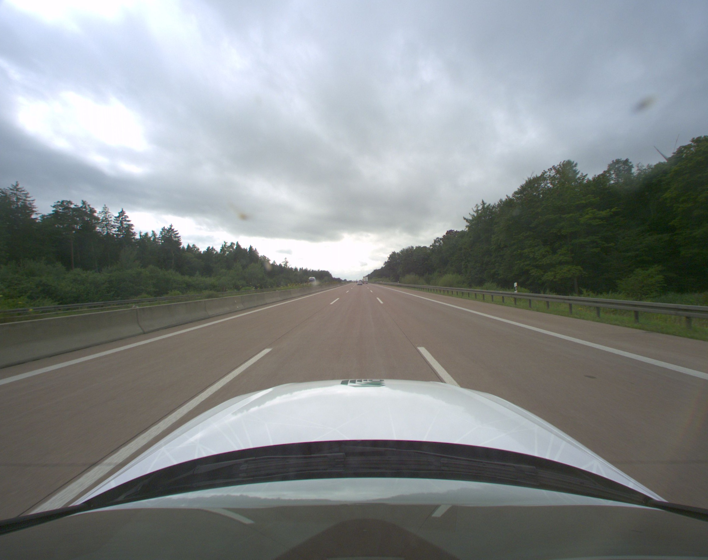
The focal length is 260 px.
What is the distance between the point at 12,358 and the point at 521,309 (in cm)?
1649

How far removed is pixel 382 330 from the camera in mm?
8051

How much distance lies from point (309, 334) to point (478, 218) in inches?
2800

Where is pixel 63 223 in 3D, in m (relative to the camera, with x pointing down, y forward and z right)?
(-14.02, 68.49, -76.32)

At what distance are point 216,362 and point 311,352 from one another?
6.00 ft

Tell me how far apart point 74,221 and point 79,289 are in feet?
143

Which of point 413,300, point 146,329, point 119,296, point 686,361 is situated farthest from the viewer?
point 119,296

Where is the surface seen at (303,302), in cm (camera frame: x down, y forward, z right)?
(175, 1966, -415)

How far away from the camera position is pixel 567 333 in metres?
7.13

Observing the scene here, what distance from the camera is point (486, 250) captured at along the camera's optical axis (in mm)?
61407

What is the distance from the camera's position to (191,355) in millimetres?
5624

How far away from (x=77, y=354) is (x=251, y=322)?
184 inches

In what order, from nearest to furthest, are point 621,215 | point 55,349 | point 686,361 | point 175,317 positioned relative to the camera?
point 686,361 → point 55,349 → point 175,317 → point 621,215

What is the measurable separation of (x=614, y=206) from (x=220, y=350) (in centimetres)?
6167

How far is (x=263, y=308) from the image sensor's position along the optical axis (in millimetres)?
15263

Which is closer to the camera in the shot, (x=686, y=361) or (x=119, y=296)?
(x=686, y=361)

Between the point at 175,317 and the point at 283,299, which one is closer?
the point at 175,317

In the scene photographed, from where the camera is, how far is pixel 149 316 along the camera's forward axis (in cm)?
863

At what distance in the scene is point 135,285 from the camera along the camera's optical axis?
52308mm

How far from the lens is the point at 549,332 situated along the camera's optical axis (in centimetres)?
739

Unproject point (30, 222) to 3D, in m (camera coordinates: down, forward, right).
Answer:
(-12.80, 61.05, -75.63)

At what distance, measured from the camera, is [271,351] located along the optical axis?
19.1 ft

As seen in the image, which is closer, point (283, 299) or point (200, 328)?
point (200, 328)
